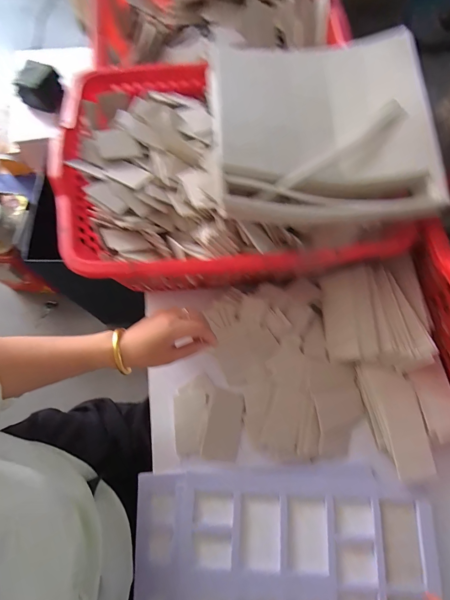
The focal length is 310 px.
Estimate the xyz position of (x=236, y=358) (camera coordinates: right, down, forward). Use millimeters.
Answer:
(20, 97, 495)

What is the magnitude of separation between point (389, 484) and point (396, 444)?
0.183ft

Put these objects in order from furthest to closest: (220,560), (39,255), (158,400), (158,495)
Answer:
(39,255), (158,400), (158,495), (220,560)

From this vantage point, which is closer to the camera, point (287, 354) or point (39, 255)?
point (287, 354)

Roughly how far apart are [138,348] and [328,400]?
0.990 feet

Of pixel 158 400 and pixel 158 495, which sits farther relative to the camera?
pixel 158 400

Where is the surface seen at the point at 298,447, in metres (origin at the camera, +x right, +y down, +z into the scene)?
(0.112, 0.226, 0.448)

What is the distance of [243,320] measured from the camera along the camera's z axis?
0.496m

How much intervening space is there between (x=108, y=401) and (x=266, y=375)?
298 millimetres

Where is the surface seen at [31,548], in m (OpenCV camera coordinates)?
(-0.153, 0.198, 0.234)

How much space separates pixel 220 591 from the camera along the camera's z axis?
37.2 centimetres

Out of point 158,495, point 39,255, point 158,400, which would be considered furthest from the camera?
point 39,255

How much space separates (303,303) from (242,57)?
14.58 inches

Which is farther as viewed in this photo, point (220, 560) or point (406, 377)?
point (406, 377)

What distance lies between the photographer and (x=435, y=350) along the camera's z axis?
16.51 inches

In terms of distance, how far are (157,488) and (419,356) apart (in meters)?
0.425

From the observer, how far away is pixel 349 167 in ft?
1.329

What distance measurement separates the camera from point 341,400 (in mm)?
470

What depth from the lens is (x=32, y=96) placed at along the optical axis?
1.110m

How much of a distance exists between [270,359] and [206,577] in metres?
0.302

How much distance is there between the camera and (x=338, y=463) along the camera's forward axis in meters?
0.437

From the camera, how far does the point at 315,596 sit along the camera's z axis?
366 mm

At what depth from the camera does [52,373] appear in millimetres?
381
